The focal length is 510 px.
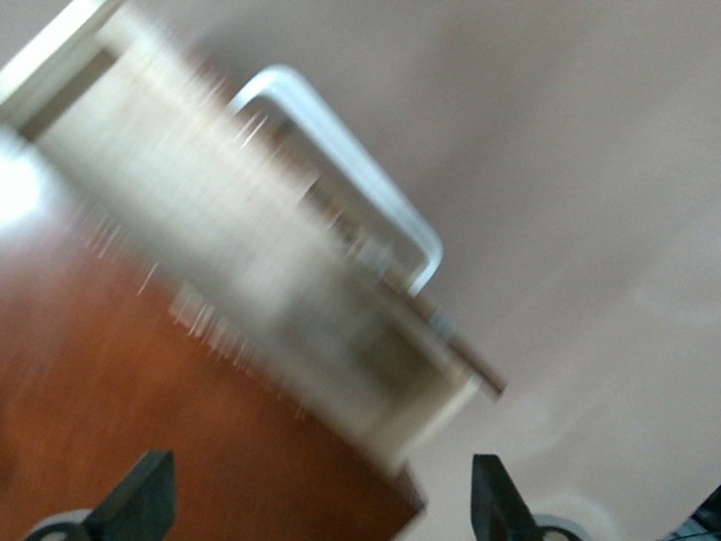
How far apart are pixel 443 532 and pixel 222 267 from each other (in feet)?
1.420

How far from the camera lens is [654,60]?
515 mm

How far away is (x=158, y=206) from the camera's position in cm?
32.4

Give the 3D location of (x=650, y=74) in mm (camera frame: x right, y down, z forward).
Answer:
(295, -199, 518)

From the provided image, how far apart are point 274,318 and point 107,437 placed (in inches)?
5.44

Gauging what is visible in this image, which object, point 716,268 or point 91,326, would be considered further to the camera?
point 716,268

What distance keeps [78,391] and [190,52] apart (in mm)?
290

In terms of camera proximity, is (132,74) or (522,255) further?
(522,255)

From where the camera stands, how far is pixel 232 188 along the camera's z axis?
1.088 ft

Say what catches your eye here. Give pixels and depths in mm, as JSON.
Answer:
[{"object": "drawer", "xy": [235, 254], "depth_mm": 344}]

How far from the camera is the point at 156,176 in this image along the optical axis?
0.319m

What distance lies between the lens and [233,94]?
1.405ft

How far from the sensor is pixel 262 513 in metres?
0.290

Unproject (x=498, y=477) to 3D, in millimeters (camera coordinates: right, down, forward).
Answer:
(36, 53, 131)

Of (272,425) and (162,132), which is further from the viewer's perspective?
(162,132)

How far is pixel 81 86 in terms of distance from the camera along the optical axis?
29.8 cm

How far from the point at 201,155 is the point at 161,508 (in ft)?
0.762

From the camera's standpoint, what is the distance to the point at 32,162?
0.225 m
